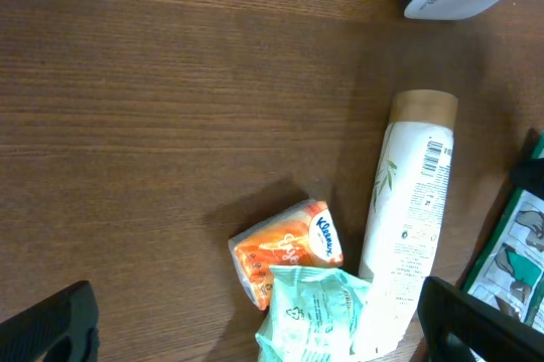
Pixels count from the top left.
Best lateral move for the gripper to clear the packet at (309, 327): left.
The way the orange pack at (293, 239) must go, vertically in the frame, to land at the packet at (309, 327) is down.
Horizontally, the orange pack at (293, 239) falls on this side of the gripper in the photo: right
